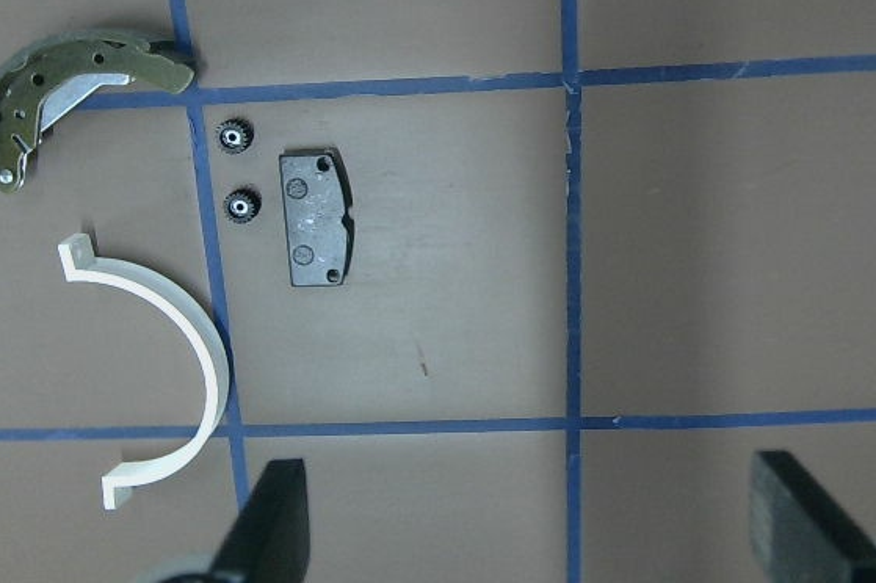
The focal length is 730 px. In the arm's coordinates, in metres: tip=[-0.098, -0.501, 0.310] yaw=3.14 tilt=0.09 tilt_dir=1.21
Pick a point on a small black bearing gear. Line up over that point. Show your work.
Small black bearing gear: at (234, 132)
Spot straight below the gripper: (504, 201)
Offset right in the picture ~ -0.169 m
Offset up in the picture ~ 0.050 m
Picture right, in the arm's axes = (cos(yaw), sin(yaw)) = (cos(3.14), sin(3.14)) = (-1.000, 0.002)
Picture up, in the arm's axes = (-sin(yaw), cos(yaw)) = (-0.002, -1.000)
Move = offset right * picture right + offset up * picture up = -0.169 * (-1.000, 0.002) + 0.050 * (-0.002, -1.000) = (0.169, -0.050) m
Goal = tip + move = (-0.098, -0.501) + (0.169, -0.050) = (0.071, -0.551) m
Distance to move = sqrt(0.169**2 + (-0.050)**2) = 0.176 m
Lined up before moving (within 0.02 m)? 0.176 >= 0.02, so no
